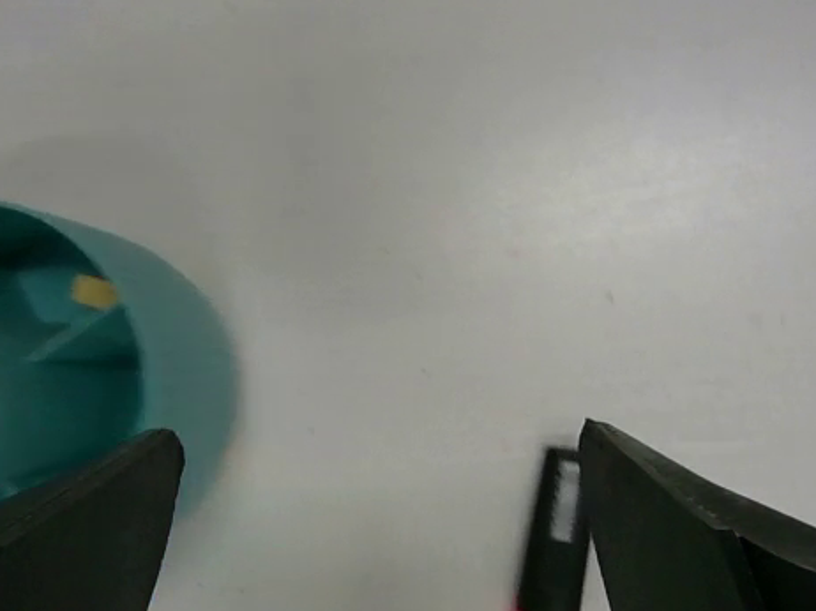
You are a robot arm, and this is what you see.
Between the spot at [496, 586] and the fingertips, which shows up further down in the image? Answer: The spot at [496, 586]
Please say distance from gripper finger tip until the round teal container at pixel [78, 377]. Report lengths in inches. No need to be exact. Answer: 6 inches
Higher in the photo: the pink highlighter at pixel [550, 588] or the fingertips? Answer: The fingertips
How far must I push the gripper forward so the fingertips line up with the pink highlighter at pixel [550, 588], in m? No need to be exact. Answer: 0.03 metres
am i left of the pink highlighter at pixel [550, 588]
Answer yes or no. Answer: Yes
